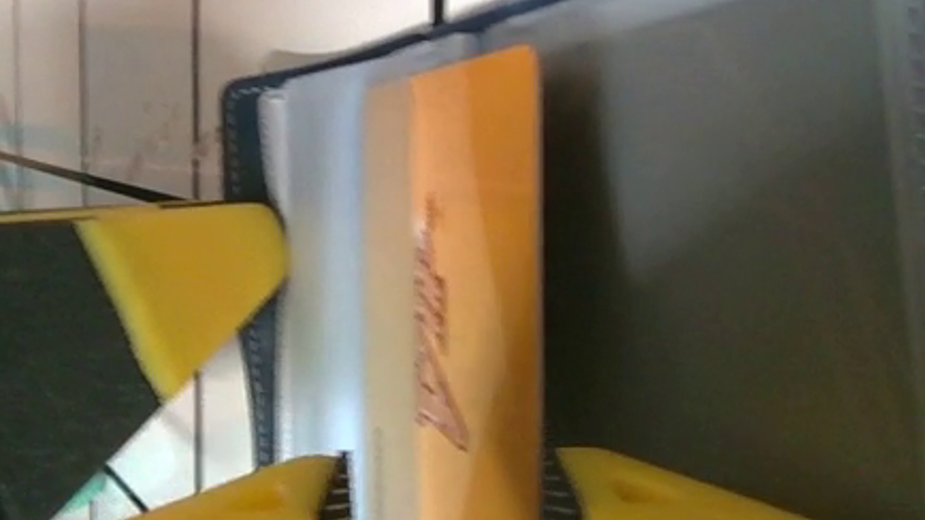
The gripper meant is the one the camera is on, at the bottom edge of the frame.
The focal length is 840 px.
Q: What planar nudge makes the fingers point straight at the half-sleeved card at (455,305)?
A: right: 1 millimetre, then up: 12 millimetres
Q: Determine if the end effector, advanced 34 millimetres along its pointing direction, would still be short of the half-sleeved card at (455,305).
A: no
